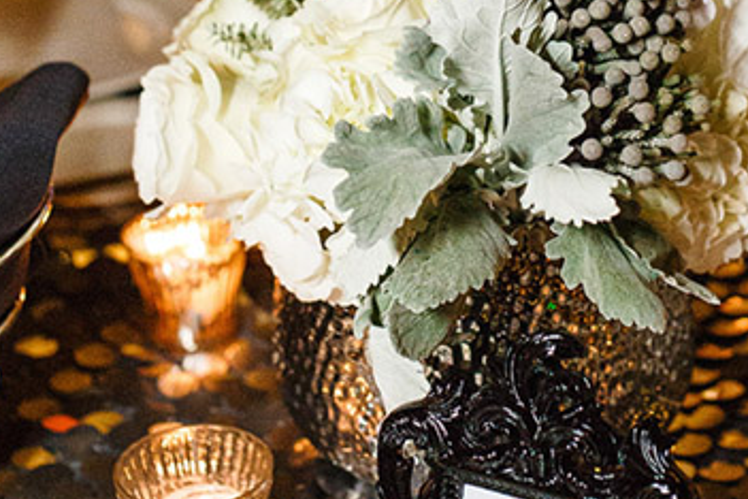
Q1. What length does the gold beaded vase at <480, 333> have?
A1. I'd guess 0.17 m.

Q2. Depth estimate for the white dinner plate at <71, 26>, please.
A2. 1.54 m or so.

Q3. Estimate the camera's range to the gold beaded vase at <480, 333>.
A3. Maybe 0.98 m.

